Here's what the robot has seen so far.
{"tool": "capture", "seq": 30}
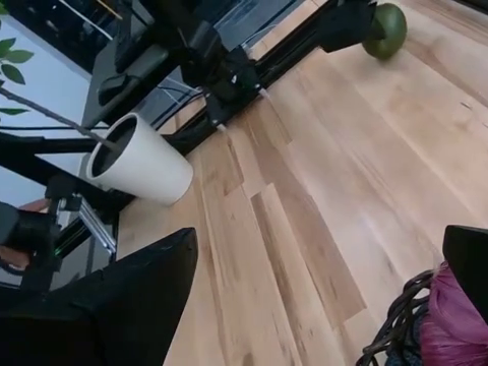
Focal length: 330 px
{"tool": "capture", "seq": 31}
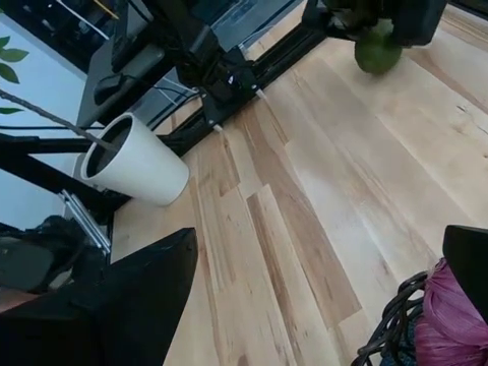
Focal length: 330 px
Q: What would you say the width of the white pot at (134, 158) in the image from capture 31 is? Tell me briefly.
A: Probably around 147 mm.
